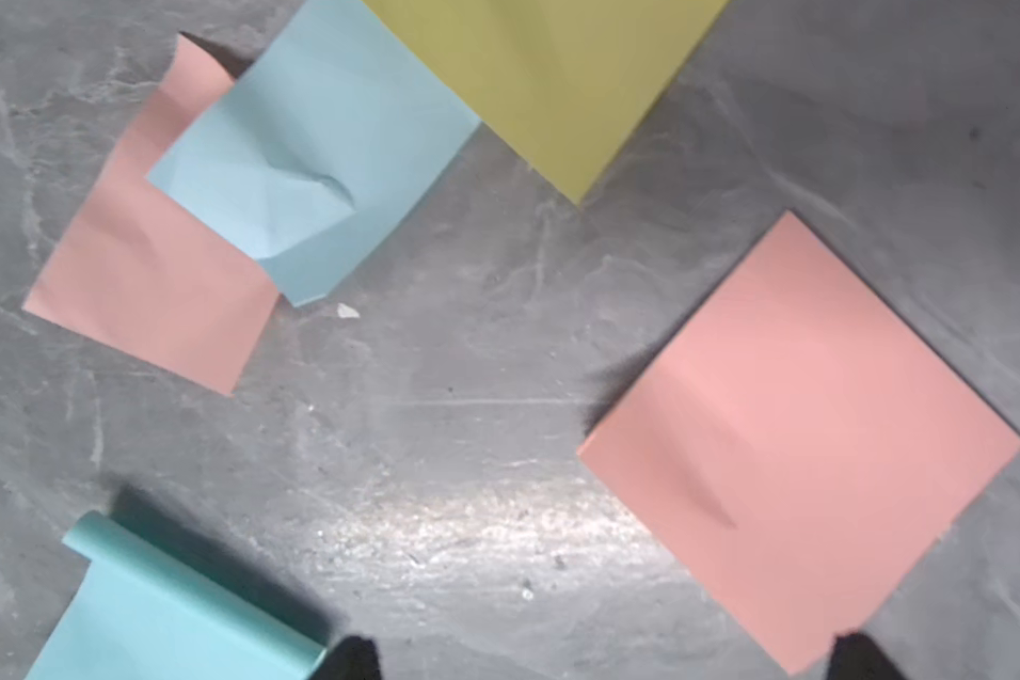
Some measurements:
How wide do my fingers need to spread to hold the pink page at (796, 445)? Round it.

roughly 8 centimeters

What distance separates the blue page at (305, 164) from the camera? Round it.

roughly 18 centimeters

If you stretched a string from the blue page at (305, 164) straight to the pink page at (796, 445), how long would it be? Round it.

roughly 14 centimeters

